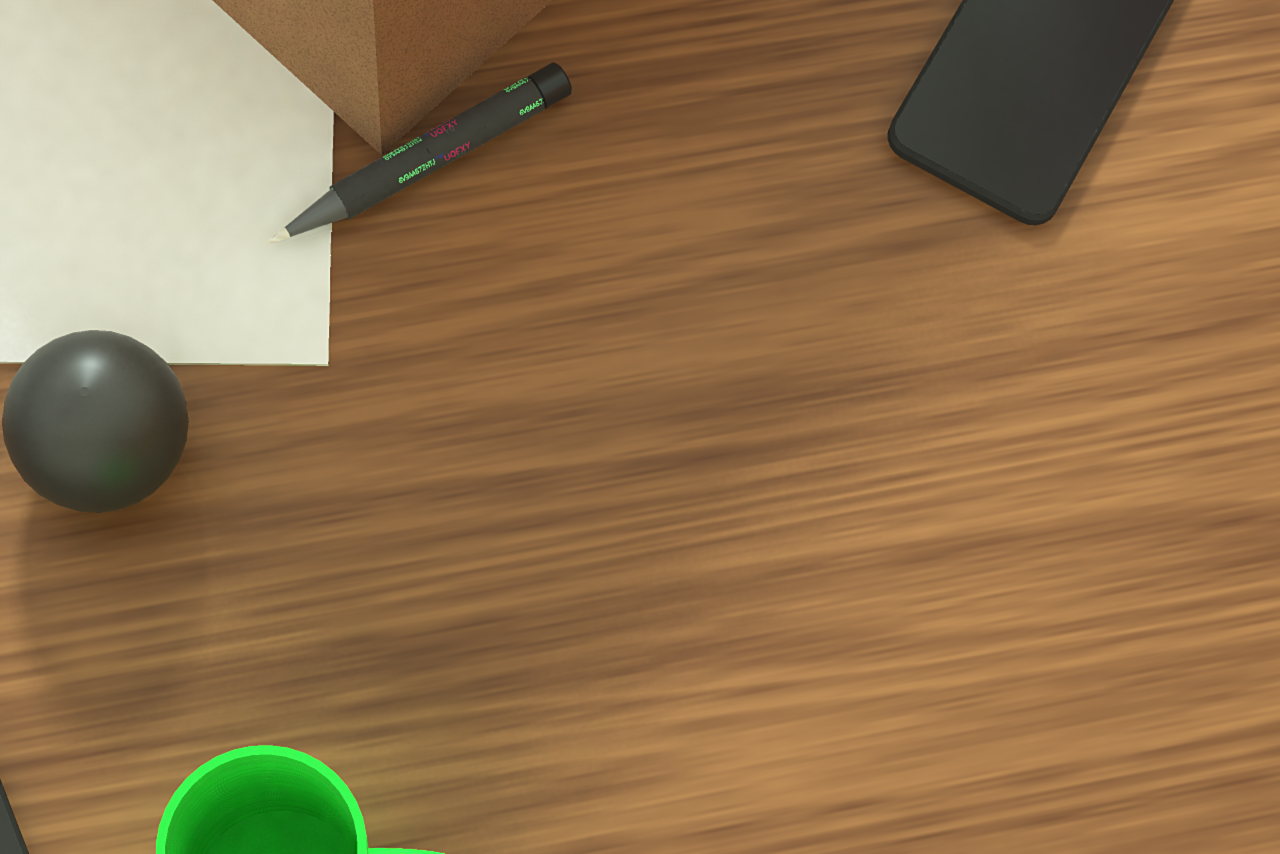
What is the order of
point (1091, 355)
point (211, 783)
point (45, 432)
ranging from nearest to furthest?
point (211, 783)
point (45, 432)
point (1091, 355)

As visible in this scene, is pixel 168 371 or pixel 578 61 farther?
pixel 578 61

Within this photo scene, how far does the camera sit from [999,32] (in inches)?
42.95

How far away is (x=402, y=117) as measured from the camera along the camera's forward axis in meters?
1.049

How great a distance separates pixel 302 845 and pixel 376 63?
28.4 cm

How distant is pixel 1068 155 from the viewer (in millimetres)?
1076

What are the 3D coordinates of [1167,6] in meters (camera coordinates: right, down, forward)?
(0.215, -0.171, 1.101)

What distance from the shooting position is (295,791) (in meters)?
0.939

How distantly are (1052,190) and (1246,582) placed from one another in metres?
0.172

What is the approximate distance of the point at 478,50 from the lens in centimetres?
106.3

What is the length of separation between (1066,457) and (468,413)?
0.758 feet

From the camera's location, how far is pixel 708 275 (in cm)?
105.8

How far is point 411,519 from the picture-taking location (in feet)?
3.343

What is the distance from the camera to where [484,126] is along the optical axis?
1055mm

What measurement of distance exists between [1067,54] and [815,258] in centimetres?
13.6

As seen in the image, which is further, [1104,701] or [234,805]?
[1104,701]

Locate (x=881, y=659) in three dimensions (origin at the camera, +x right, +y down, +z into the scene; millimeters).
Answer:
(91, 87, 1014)
